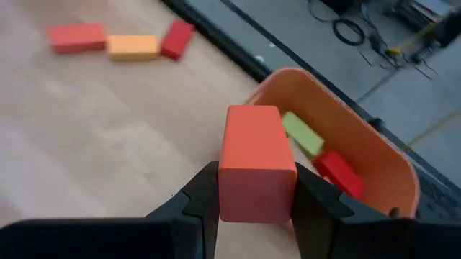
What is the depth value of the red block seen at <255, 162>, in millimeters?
approx. 89 mm
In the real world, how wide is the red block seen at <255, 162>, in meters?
approx. 0.028 m
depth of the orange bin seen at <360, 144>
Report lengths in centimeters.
approx. 29.8 cm
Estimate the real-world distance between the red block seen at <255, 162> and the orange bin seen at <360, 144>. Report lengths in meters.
approx. 0.260 m
